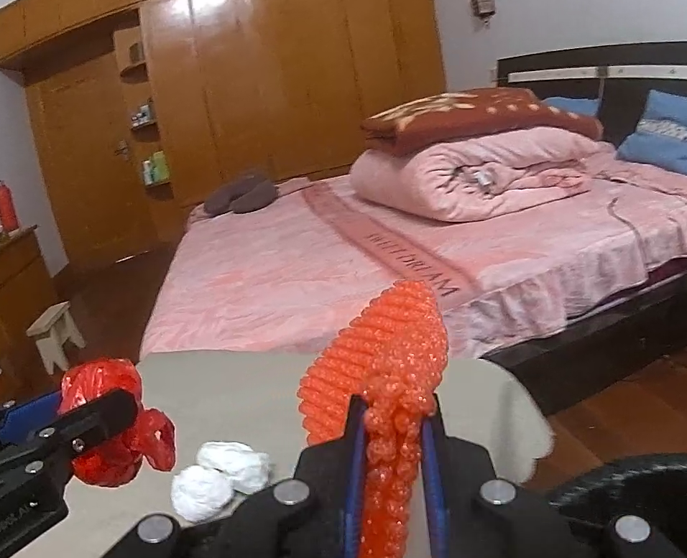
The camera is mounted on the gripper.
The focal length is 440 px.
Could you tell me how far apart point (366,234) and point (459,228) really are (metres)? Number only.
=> 0.262
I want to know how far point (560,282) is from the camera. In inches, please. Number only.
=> 36.0
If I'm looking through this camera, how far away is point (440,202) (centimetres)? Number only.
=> 113.4
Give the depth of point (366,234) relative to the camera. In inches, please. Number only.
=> 48.8
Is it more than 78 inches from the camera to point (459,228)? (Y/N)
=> N
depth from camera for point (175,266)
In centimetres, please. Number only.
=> 135.2
